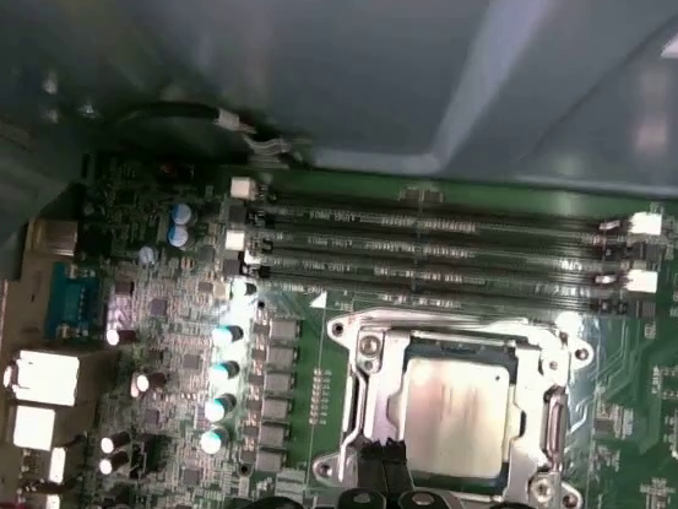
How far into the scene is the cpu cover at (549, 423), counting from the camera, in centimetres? 18.0 centimetres
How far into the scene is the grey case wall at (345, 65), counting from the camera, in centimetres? 12.1 centimetres
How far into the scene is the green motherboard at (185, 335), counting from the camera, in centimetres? 19.7 centimetres
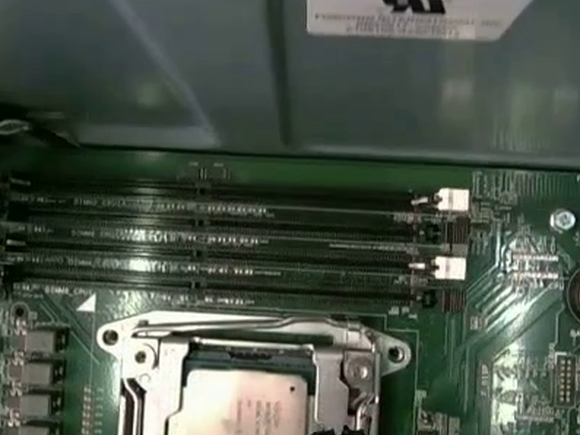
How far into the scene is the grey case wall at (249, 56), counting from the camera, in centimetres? 10.7 centimetres
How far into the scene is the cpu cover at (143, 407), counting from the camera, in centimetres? 18.5 centimetres
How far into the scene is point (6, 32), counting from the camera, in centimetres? 10.6 centimetres
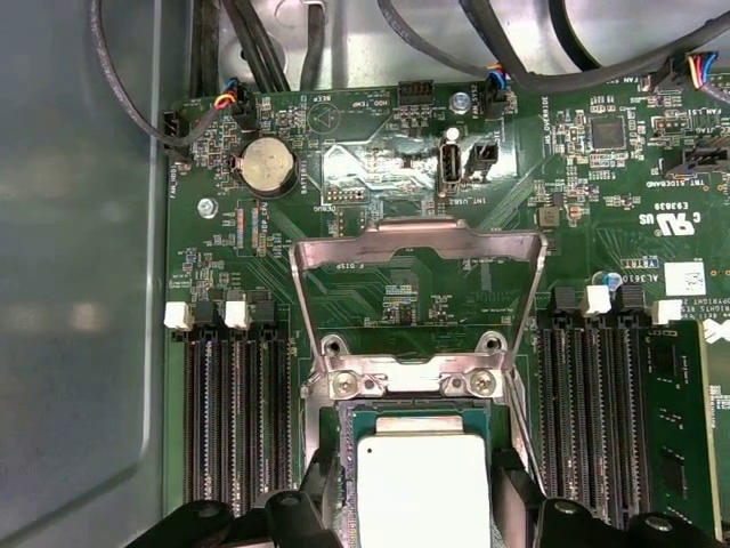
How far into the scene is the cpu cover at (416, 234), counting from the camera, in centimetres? 10.1 centimetres
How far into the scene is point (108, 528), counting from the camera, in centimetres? 13.6 centimetres
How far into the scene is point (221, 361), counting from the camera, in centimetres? 16.1 centimetres
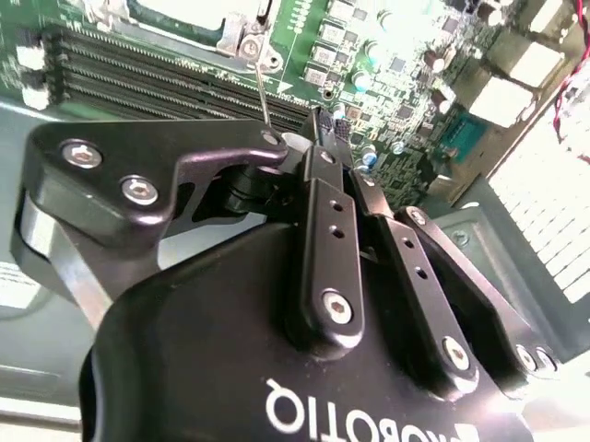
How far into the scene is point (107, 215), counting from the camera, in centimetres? 7.0 centimetres
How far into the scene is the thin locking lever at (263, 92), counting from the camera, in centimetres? 18.9 centimetres
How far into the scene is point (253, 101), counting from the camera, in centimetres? 19.4 centimetres
